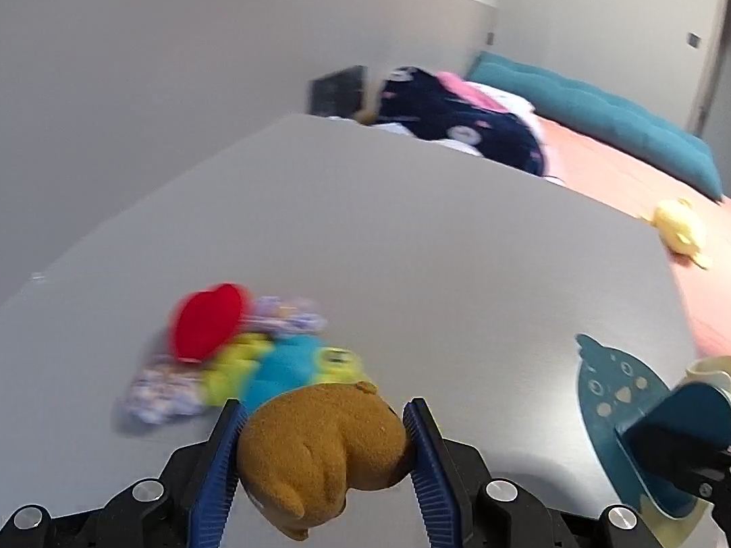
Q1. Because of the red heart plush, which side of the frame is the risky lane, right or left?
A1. Left.

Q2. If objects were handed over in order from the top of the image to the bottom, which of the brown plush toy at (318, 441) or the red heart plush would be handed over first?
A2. The red heart plush.

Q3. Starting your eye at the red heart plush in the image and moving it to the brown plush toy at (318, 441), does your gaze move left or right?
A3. Right.

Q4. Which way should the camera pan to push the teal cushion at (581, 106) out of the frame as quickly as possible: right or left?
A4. Left.

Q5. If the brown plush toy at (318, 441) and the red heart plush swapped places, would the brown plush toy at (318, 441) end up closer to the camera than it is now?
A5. No.

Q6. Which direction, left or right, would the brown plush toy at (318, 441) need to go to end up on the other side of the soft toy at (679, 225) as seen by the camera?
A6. Right.

